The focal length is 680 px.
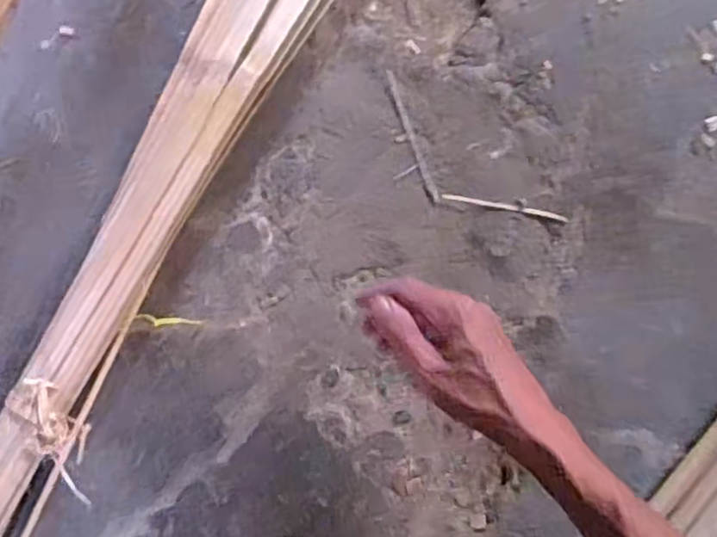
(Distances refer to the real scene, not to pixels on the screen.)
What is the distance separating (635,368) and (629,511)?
259mm

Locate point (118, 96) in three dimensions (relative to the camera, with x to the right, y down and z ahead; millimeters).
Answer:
(-213, -153, 602)

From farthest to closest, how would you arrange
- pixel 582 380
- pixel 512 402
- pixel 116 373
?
1. pixel 582 380
2. pixel 116 373
3. pixel 512 402

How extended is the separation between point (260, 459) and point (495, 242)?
0.281 m

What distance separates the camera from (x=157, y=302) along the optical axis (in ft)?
1.866

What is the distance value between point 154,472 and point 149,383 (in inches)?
2.94

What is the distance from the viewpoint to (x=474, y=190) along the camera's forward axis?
2.028 ft

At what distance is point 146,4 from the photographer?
0.600 meters

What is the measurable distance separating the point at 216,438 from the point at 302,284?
150mm

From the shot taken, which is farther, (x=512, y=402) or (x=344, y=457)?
(x=344, y=457)

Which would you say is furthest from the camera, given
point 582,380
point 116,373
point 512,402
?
point 582,380

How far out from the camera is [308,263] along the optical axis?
60.0cm

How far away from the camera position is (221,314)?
0.581 metres

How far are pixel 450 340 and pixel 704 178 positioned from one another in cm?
37.1

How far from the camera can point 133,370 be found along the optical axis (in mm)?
561

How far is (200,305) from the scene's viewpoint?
0.577 m

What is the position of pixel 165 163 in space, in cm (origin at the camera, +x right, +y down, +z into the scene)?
(-15.9, -8.6, 55.6)

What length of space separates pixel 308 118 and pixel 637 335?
361 millimetres

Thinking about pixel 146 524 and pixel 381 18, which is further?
pixel 381 18

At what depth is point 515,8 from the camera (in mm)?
640

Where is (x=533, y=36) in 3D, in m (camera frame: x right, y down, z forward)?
(0.165, -0.219, 0.638)

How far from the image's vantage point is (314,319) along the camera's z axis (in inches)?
23.35

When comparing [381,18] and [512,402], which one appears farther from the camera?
[381,18]
